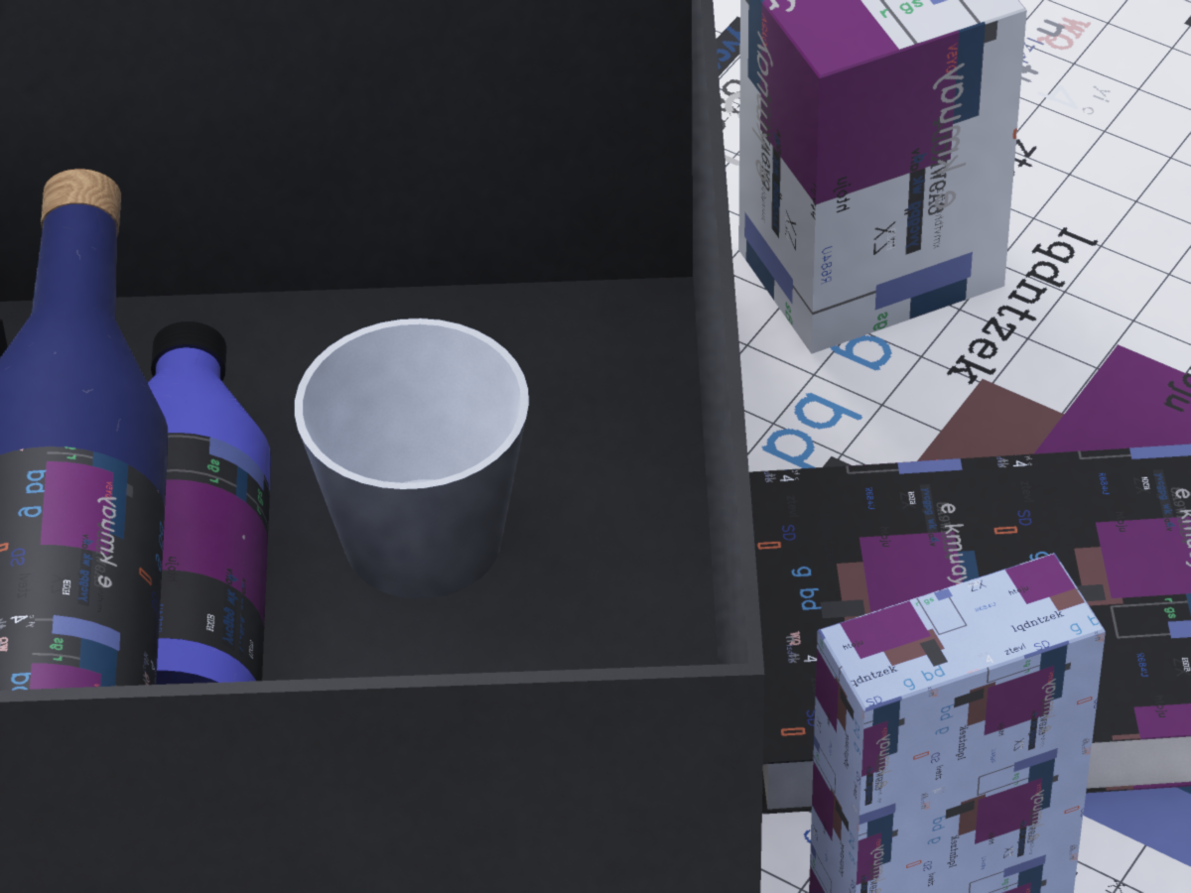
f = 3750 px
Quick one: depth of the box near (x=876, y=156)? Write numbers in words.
One hundred fifty centimetres.
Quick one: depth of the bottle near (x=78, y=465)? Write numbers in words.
One hundred thirty-four centimetres.
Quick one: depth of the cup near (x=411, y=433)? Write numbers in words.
One hundred fifty centimetres.
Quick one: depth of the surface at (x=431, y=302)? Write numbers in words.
One hundred fifty-nine centimetres.
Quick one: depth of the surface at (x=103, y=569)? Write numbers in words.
One hundred thirty-two centimetres.
